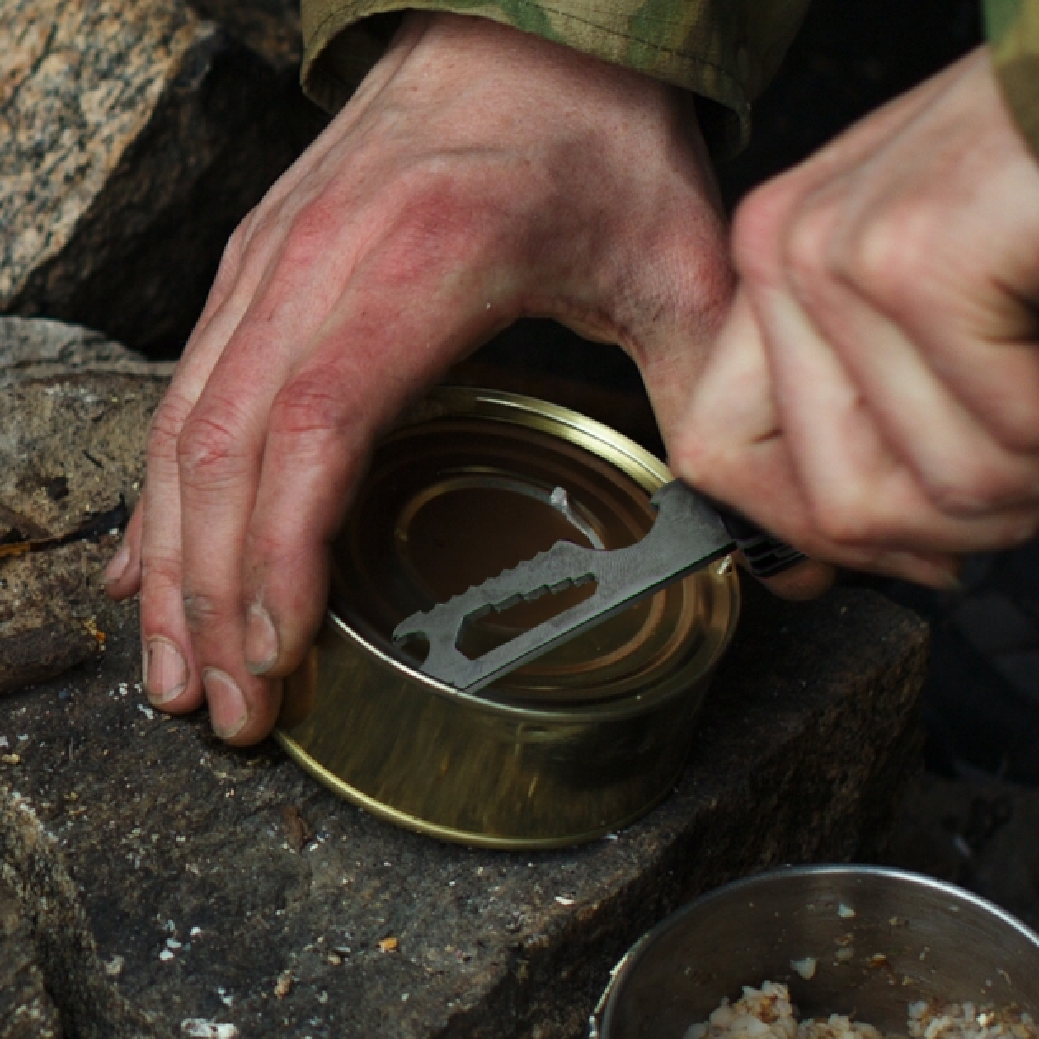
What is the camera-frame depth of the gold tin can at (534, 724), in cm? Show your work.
Edges: (592, 418), (429, 835)
Real size across the view ≈ 10.5 cm
Size in the image = √((592 - 429)² + (835 - 418)²) = 448 px
Focal length ≈ 3440 px
Depth = focal length · real size / size in the image = 3440 · 10.5 / 448 = 80.6 cm
